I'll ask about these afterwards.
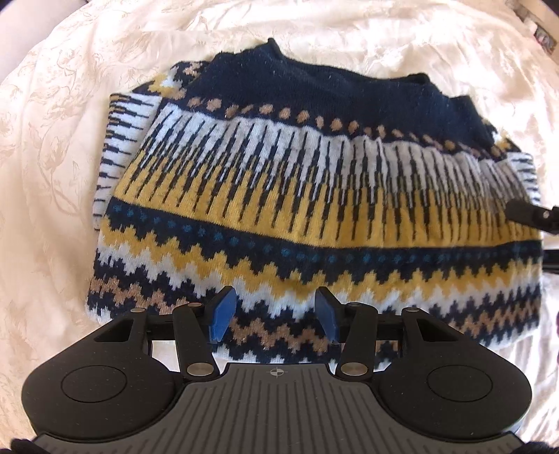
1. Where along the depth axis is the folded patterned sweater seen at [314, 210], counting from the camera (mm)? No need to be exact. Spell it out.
one hundred seventy-six millimetres
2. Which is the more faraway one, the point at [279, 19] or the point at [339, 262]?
the point at [279, 19]
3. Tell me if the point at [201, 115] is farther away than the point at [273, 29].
nope
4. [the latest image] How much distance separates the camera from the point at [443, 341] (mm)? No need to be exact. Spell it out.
sixty-nine millimetres
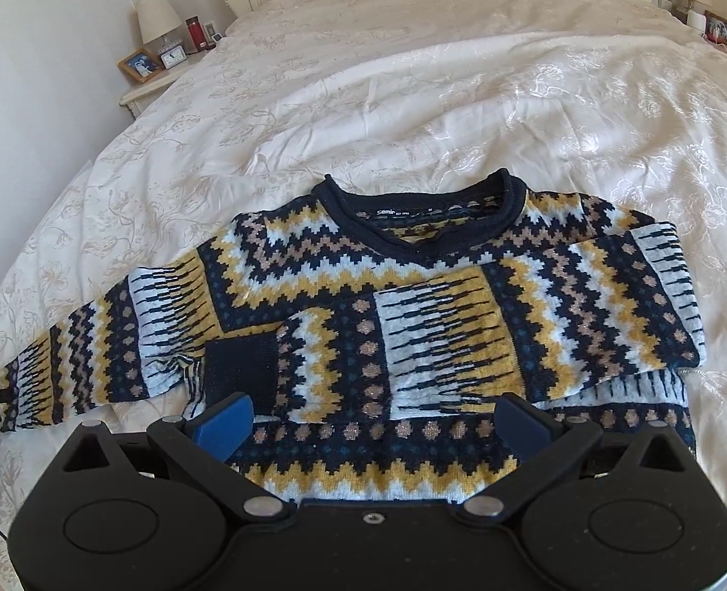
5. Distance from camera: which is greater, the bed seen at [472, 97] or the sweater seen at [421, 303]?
the bed
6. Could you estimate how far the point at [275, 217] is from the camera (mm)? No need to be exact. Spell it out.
three hundred sixty-two millimetres
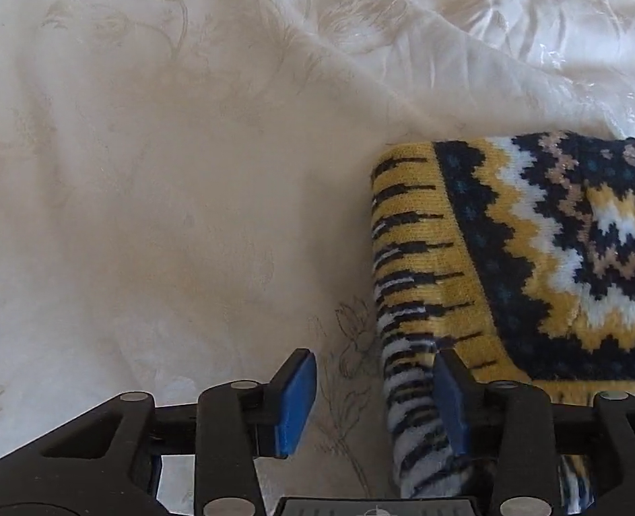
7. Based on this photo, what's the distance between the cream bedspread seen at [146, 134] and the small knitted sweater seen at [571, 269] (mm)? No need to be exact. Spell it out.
two hundred three millimetres
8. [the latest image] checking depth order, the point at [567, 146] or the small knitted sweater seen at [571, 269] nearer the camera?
the small knitted sweater seen at [571, 269]
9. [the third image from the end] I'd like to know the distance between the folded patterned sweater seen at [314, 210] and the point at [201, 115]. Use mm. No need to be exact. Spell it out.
one hundred twenty-one millimetres
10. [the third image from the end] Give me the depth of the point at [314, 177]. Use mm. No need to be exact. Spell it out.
one hundred eighty-three millimetres
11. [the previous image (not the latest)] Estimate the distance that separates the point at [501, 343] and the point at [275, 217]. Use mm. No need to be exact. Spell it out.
two hundred forty-five millimetres
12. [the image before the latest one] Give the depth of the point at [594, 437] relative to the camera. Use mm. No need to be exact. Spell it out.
seventy-three millimetres
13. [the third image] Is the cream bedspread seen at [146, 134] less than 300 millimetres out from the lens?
yep
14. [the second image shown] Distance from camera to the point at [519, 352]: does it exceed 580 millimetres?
nope
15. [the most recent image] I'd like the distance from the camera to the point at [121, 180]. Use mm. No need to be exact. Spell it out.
two hundred five millimetres
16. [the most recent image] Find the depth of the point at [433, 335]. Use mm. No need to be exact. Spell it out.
one hundred seventy-nine millimetres
